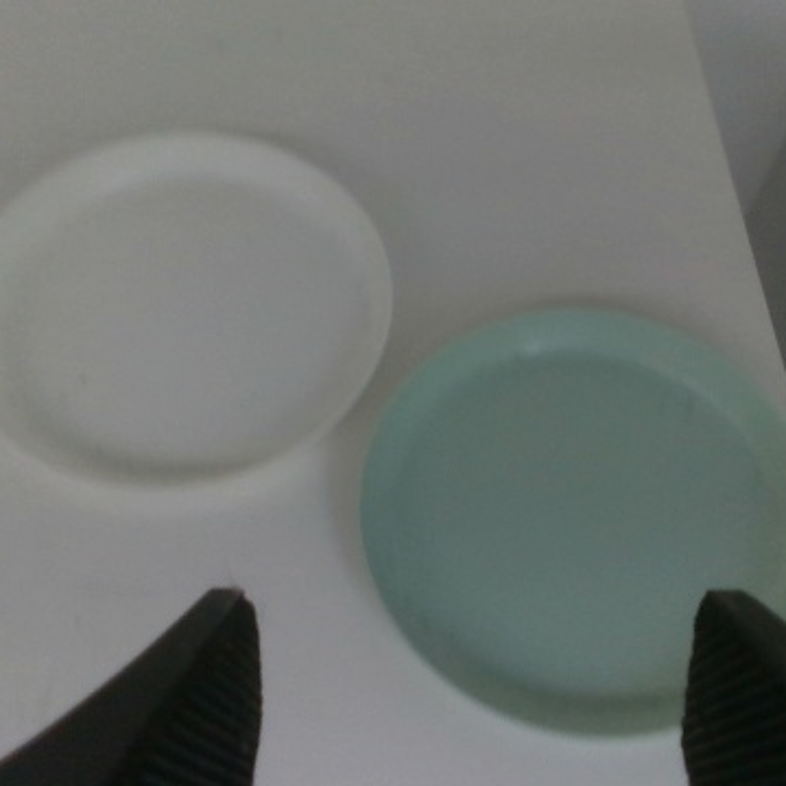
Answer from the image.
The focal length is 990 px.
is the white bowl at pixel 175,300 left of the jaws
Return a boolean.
true

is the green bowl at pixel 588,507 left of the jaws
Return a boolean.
false

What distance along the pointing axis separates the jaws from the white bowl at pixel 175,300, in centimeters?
about 34.1 cm

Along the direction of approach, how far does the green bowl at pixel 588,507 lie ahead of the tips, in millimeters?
about 275 mm

